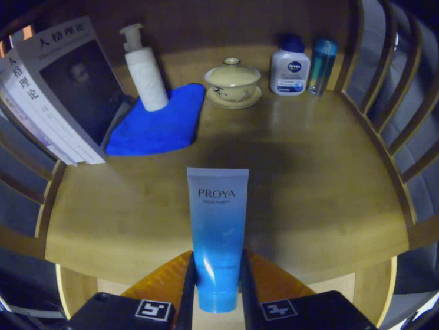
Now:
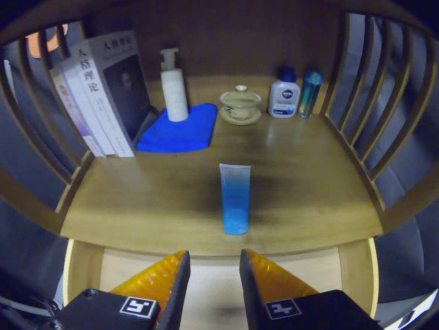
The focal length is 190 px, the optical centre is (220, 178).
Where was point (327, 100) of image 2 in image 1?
[344, 73]
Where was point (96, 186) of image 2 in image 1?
[69, 203]
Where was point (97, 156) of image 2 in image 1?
[68, 164]
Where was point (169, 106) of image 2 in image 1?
[142, 93]
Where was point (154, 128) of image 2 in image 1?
[125, 124]
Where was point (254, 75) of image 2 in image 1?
[248, 45]
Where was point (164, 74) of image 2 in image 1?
[129, 56]
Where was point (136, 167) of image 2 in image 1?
[110, 176]
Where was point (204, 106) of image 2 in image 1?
[188, 88]
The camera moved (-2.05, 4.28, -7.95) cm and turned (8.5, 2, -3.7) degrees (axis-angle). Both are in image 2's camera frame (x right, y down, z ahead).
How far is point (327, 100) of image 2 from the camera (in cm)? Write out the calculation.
In image 1: (344, 73)
Lens distortion: too large to triangulate
Depth ≈ 35.1 cm
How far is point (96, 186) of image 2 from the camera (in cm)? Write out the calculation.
In image 1: (69, 203)
Lens distortion: too large to triangulate
Depth ≈ 27.8 cm
